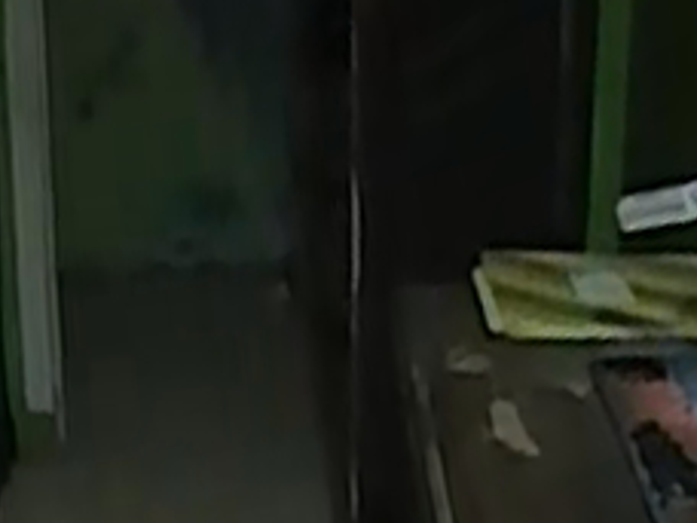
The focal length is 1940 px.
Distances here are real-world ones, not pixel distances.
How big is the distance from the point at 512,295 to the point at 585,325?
58 millimetres

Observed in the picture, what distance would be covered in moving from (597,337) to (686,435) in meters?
0.182

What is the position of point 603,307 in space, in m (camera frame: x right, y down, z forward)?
(0.188, 0.034, 1.427)

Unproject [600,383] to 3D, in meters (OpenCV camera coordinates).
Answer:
(0.172, 0.083, 1.318)

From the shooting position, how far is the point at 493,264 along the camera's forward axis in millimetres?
1465

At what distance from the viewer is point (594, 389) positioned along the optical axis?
1316 millimetres

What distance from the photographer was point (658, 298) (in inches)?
56.80

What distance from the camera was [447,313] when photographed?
1.445m

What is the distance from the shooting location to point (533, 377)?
135.3cm

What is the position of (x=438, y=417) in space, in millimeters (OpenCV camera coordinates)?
(60, 104, 1286)

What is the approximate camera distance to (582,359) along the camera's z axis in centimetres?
137.6

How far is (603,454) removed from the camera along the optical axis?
1236 millimetres

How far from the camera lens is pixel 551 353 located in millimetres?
1379

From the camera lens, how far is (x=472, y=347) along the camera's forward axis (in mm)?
1358
